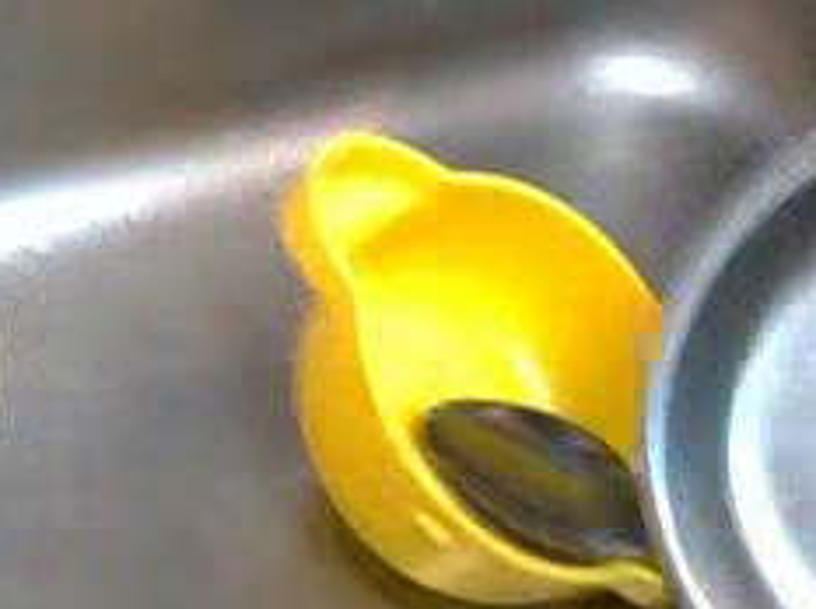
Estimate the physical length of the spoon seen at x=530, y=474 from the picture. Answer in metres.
Around 0.063 metres.
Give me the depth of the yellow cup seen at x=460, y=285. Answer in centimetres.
Around 37.7 centimetres.
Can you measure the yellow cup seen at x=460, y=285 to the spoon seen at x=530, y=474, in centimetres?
Around 5.5 centimetres.
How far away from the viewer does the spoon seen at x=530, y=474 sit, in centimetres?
Around 35.1 centimetres.
